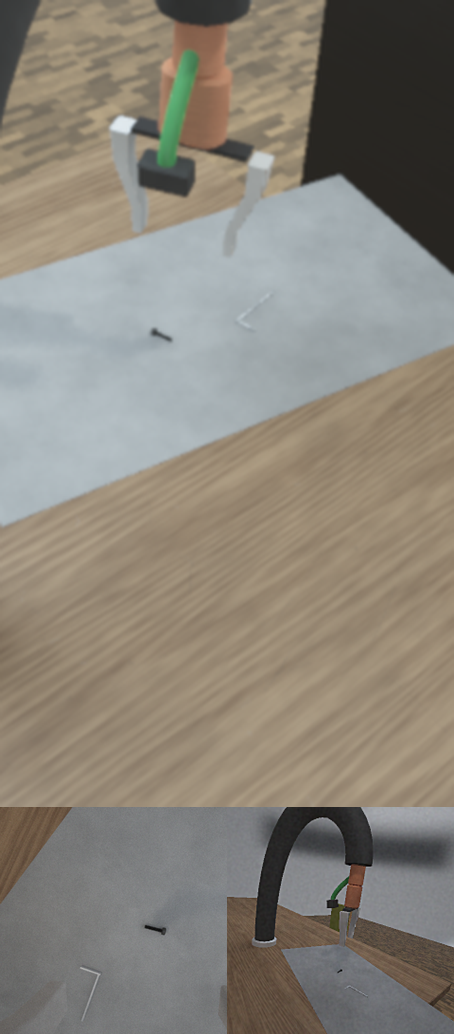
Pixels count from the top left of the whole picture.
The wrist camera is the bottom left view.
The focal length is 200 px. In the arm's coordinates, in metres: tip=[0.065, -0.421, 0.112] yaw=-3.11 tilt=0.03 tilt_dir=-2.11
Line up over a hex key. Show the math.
Hex key: at (92, 990)
Where the gripper would land: (142, 939)
Error right in the image ≈ -0.052 m
Error up in the image ≈ -0.056 m
Image right, in the arm's axes = (cos(yaw), sin(yaw)) = (cos(-3.11), sin(-3.11)) = (-1.000, -0.032)
Image up, in the arm's axes = (-sin(yaw), cos(yaw)) = (0.032, -1.000)
Move = error right × image right + error up × image up = -0.052 × (-1.000, -0.032) + (-0.056) × (0.032, -1.000) = (0.050, 0.058) m
New position = tip + move = (0.065, -0.421) + (0.050, 0.058) = (0.115, -0.363) m
Length of the move = √(0.050² + 0.058²) = 0.077 m
Already lined up (within 0.02 m)? 0.077 ≥ 0.02, so no
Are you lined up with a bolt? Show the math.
Bolt: at (156, 929)
Where the gripper would land: (142, 939)
Error right in the image ≈ 0.014 m
Error up in the image ≈ 0.012 m
Image right, in the arm's axes = (cos(yaw), sin(yaw)) = (cos(-3.11), sin(-3.11)) = (-1.000, -0.032)
Image up, in the arm's axes = (-sin(yaw), cos(yaw)) = (0.032, -1.000)
Move = error right × image right + error up × image up = 0.014 × (-1.000, -0.032) + 0.012 × (0.032, -1.000) = (-0.014, -0.012) m
New position = tip + move = (0.065, -0.421) + (-0.014, -0.012) = (0.051, -0.433) m
Length of the move = √((-0.014)² + (-0.012)²) = 0.018 m
Lined up (within 0.02 m)? 0.018 < 0.02, so yes
